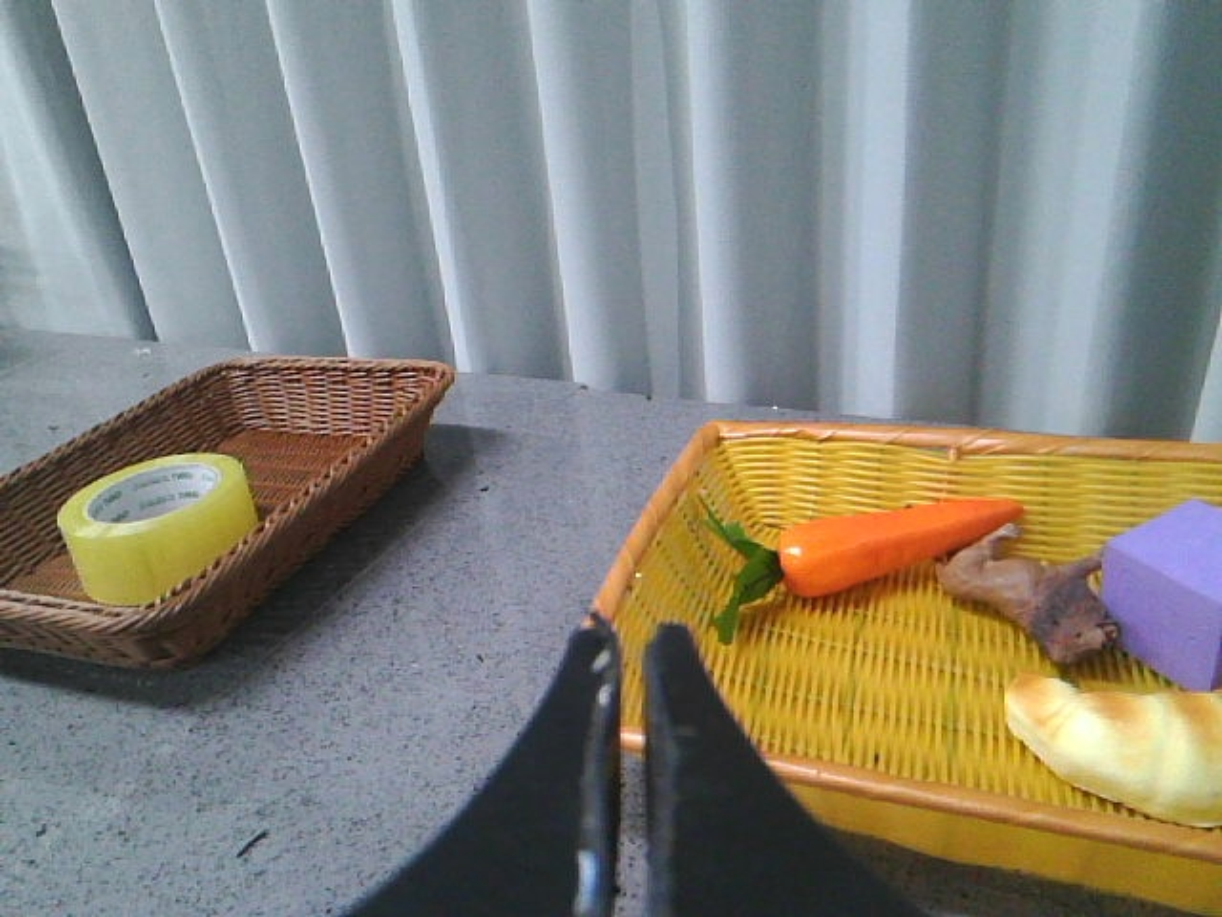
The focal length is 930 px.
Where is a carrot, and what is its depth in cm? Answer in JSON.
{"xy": [879, 543], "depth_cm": 50.5}
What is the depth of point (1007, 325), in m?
0.725
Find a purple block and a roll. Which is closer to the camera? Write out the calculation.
Purple block: pixel (1167, 589), depth ≈ 41.9 cm
Roll: pixel (157, 526), depth ≈ 55.5 cm
Comparison: 41.9 < 55.5
Answer: purple block
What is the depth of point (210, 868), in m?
0.406
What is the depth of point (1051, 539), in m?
0.525
